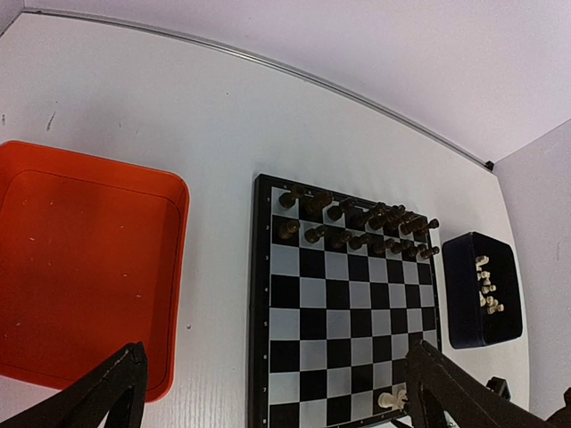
the point at 426,330 depth from viewpoint ... 35.2 centimetres
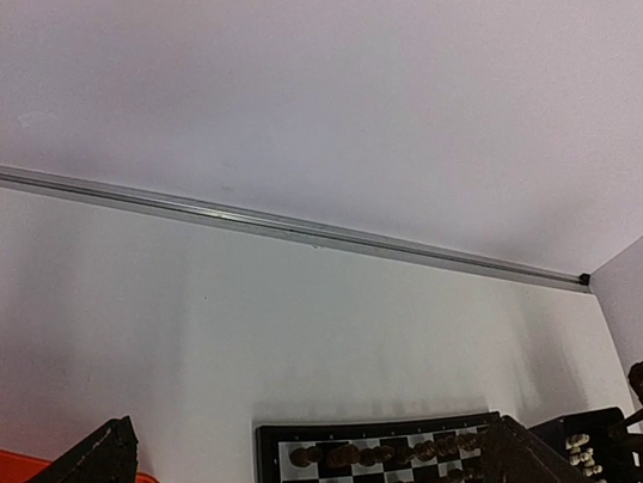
the point at 538,328 depth from viewpoint ... 55.6 centimetres
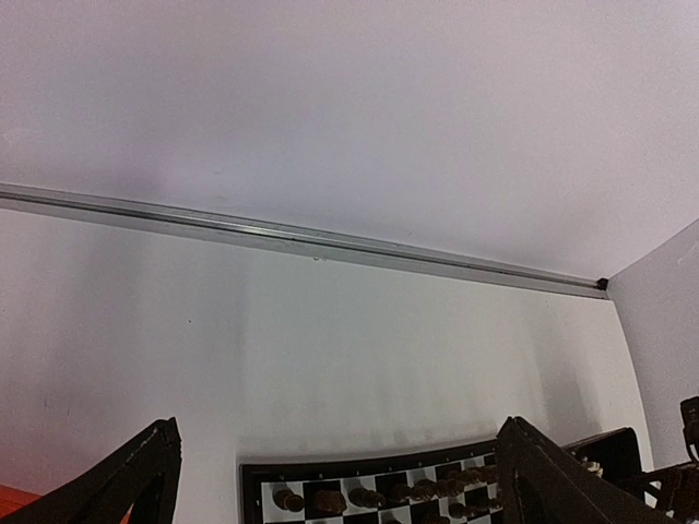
the point at 484,358 depth from viewpoint ... 40.5 centimetres
